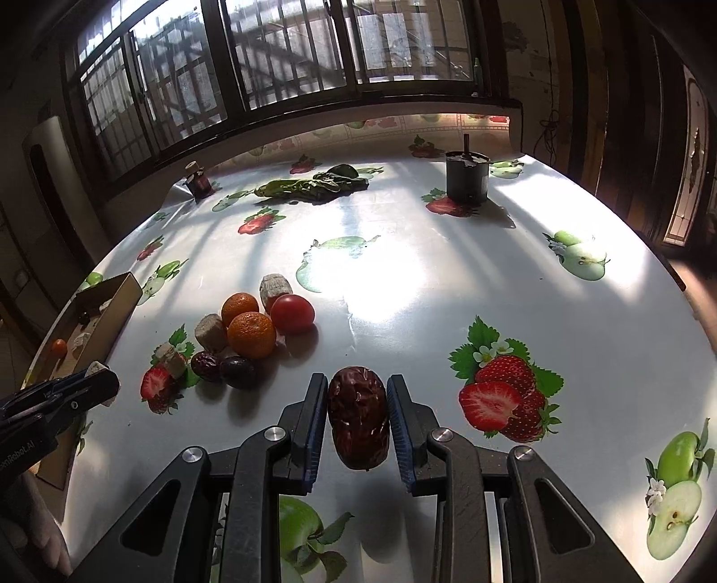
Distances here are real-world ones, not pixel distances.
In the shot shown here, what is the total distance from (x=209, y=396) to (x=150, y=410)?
66mm

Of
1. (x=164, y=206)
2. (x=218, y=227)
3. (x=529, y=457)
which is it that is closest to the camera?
(x=529, y=457)

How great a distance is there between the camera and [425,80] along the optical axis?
2.940ft

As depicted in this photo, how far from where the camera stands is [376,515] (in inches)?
4.36

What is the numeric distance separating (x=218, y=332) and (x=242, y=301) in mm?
32

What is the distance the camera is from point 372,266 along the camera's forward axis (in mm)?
251

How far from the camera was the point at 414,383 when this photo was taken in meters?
0.163

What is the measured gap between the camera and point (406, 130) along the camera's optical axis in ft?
1.616

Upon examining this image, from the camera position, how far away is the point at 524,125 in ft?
2.896

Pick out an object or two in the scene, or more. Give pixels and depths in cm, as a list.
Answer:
- table (448, 292): 21.2 cm
- black cup (467, 177): 29.3 cm
- wrinkled red date (359, 417): 10.1 cm

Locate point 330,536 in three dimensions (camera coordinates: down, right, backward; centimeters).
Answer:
(11.6, -1.2, -10.5)

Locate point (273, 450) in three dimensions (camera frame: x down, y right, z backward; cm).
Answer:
(4.1, -2.4, -7.1)

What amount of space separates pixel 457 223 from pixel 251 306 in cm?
23.4

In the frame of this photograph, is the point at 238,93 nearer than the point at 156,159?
Yes

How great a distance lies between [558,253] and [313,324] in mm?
254

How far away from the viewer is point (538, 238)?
0.246 meters

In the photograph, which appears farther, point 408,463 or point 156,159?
point 156,159

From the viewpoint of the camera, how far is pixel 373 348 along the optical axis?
0.187 meters
